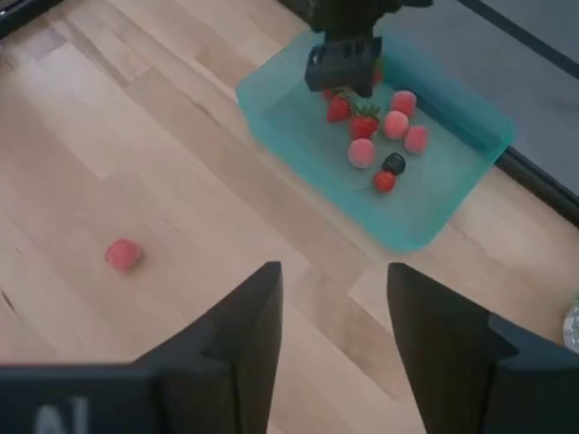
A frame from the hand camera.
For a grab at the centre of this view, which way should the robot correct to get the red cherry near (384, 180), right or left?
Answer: right
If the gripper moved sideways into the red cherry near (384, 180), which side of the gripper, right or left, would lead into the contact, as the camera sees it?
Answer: right
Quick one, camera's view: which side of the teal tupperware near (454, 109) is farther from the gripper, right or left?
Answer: right
